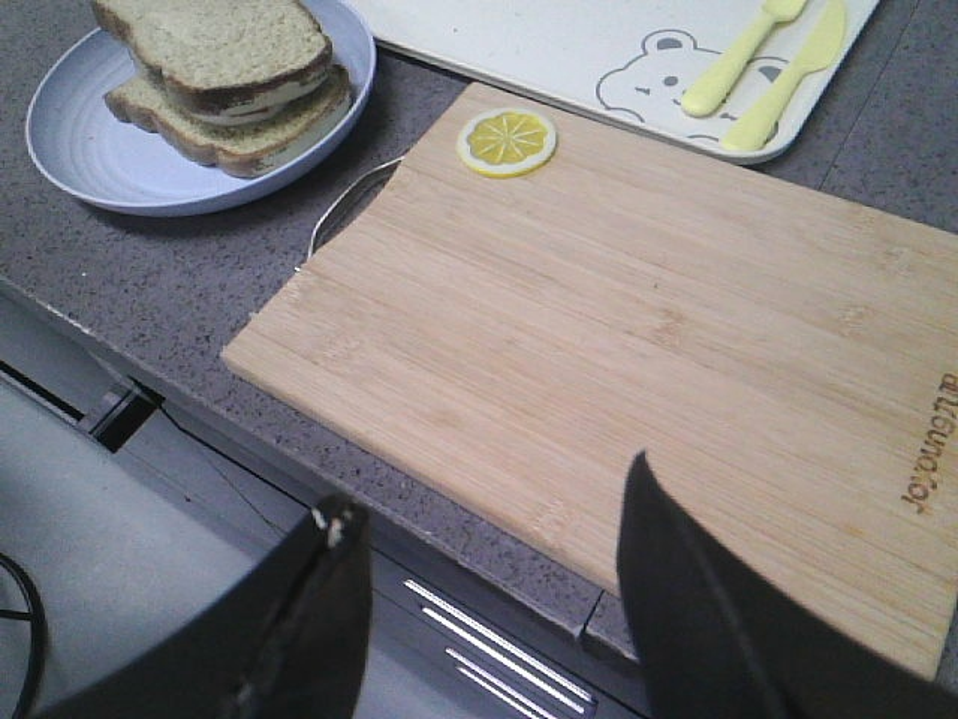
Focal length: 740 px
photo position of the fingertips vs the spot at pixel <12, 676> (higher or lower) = higher
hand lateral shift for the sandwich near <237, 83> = 5.5 in left
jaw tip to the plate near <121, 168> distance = 17.5 in
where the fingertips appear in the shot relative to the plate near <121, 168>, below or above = below
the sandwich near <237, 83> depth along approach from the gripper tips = 13.5 in
